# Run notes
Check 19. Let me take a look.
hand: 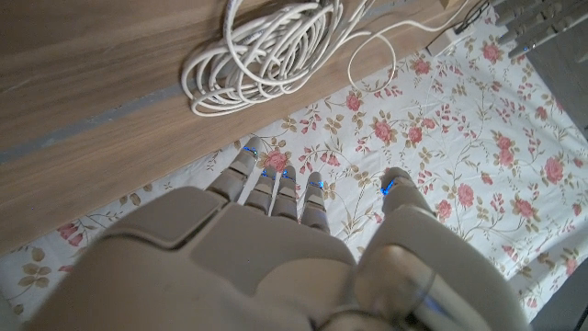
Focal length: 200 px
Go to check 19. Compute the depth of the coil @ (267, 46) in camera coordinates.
0.253 m

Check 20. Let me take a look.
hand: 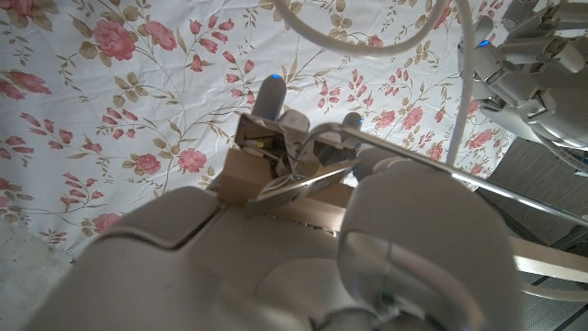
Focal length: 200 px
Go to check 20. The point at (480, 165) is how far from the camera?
0.870 m

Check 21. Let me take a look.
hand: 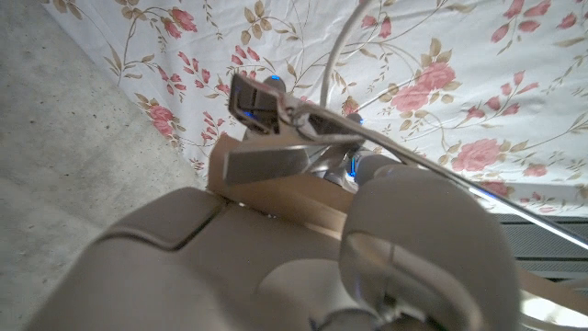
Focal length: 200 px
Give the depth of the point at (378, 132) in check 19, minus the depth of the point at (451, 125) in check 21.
0.230 m

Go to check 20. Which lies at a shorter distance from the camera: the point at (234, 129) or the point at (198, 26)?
the point at (198, 26)

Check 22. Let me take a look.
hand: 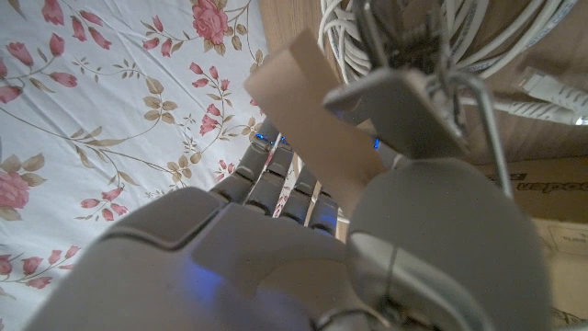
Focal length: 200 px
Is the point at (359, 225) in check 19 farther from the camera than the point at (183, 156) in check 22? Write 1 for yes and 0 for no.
1

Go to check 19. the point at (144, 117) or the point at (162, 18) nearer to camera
the point at (162, 18)

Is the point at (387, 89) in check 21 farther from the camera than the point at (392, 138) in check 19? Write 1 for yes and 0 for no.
0

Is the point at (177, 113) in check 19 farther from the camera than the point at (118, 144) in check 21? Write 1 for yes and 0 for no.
0

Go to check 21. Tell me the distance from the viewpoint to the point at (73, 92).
0.447 m

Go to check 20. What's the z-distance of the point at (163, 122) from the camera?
0.383 m

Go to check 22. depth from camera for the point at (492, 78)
0.152 m

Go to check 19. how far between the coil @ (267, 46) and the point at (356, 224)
0.451 m

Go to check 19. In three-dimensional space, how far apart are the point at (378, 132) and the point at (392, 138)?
0.047 m

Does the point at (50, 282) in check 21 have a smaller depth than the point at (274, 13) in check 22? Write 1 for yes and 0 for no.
0

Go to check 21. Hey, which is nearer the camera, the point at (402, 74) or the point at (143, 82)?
the point at (402, 74)

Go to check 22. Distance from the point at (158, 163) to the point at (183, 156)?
0.040 m

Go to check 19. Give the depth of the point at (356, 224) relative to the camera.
0.545 m

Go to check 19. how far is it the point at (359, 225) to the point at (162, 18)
0.539 m

